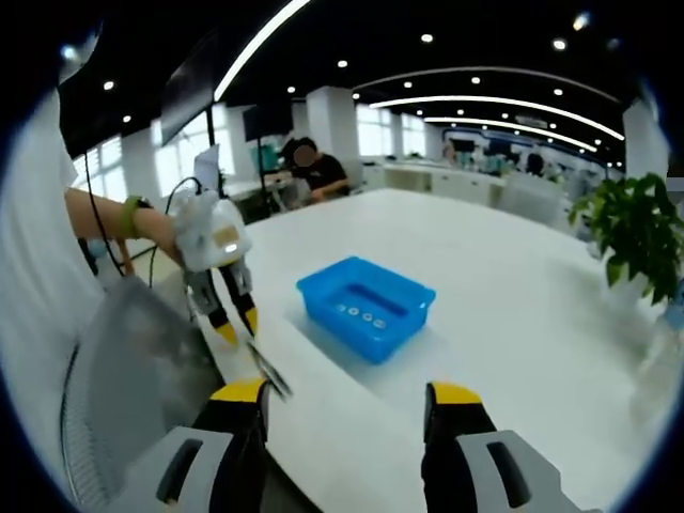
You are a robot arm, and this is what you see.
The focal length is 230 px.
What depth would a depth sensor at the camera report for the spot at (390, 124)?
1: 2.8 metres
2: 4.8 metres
2
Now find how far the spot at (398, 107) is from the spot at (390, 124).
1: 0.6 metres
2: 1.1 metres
1
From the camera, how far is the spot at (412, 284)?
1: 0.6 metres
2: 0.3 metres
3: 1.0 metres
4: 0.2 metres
2
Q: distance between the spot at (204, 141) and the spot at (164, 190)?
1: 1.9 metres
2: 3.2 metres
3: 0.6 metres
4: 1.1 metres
4
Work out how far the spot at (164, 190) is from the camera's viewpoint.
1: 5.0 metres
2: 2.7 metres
2
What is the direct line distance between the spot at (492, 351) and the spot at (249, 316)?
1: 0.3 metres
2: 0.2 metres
1
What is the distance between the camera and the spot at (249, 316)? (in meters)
0.3 metres
